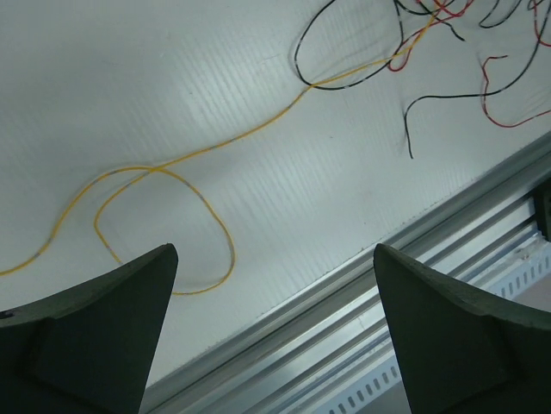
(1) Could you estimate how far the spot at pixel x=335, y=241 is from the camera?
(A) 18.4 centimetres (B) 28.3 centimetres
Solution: (B)
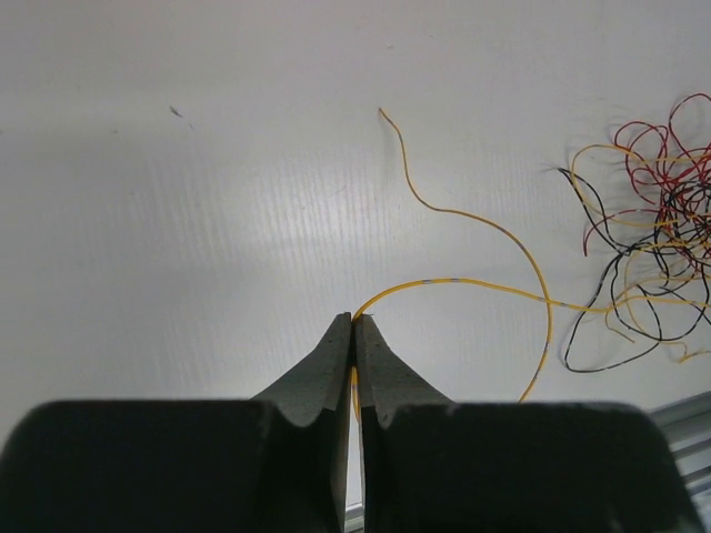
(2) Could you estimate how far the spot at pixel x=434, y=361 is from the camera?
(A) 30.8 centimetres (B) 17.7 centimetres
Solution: (A)
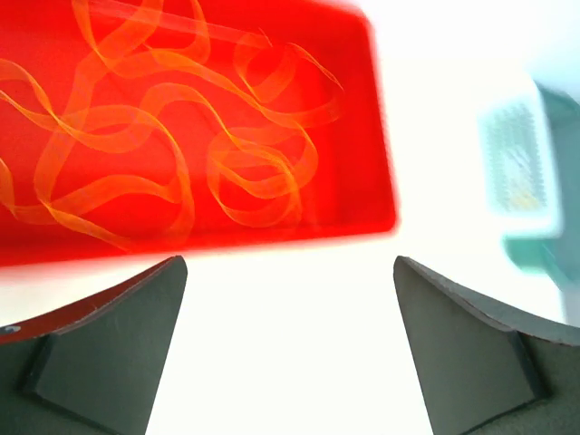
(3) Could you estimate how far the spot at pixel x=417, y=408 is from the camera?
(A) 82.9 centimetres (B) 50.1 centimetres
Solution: (B)
